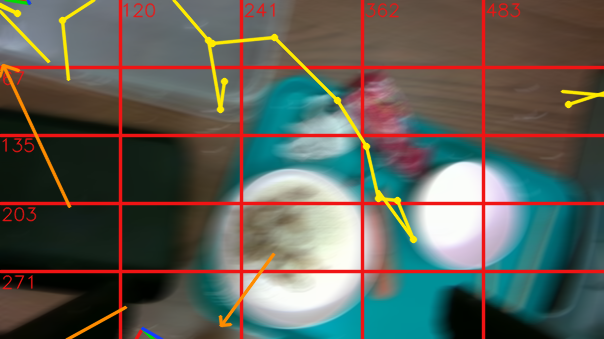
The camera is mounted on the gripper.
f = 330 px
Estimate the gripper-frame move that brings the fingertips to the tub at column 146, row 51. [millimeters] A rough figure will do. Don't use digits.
One hundred sixty-two millimetres left; forty-three millimetres up; three hundred thirty-two millimetres forward.
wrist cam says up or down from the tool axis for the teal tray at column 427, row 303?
Down.
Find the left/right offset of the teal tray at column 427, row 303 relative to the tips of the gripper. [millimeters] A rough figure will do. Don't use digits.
One hundred seventy-six millimetres right.
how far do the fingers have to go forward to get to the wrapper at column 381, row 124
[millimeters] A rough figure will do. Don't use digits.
Two hundred eighty-five millimetres.
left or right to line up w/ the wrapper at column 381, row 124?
Right.
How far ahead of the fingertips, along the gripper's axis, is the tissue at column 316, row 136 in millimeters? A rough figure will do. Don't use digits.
Two hundred seventy-four millimetres.
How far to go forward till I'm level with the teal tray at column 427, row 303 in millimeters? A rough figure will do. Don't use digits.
Two hundred twenty-nine millimetres.
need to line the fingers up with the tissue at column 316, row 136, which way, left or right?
Right.
